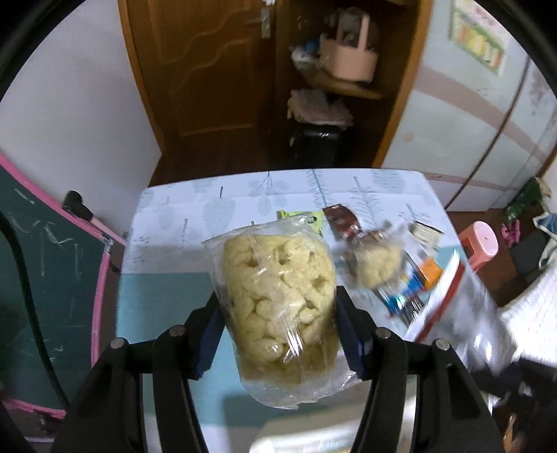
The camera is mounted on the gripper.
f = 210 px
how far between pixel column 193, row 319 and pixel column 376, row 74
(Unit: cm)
About 95.0 centimetres
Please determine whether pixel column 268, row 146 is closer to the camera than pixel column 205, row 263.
No
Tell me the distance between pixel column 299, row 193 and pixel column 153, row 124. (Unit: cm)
About 134.3 centimetres
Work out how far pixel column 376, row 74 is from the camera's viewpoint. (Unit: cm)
About 59.7 centimetres
